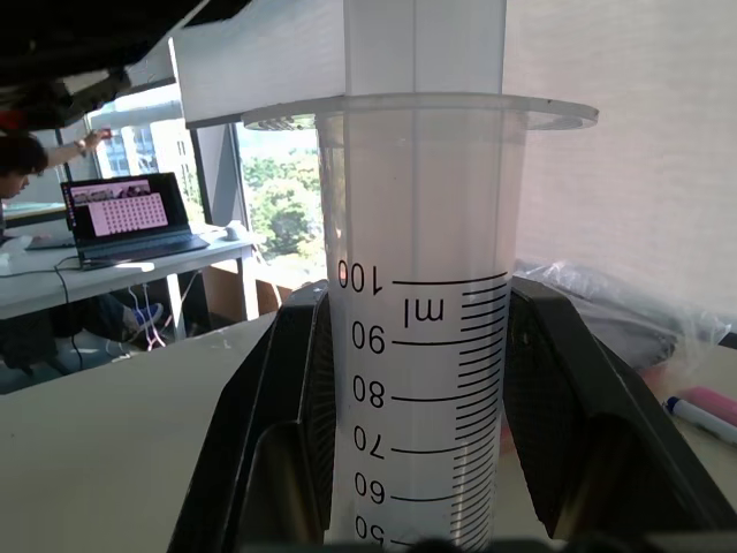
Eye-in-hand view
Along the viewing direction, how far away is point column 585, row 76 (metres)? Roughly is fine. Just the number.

0.74

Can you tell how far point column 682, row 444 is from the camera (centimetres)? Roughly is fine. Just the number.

6

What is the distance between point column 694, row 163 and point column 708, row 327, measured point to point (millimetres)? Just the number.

316

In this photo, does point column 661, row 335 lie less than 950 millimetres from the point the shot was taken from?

Yes

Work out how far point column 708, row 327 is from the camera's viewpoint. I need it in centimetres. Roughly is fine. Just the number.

45

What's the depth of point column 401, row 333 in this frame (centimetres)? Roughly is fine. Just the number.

8

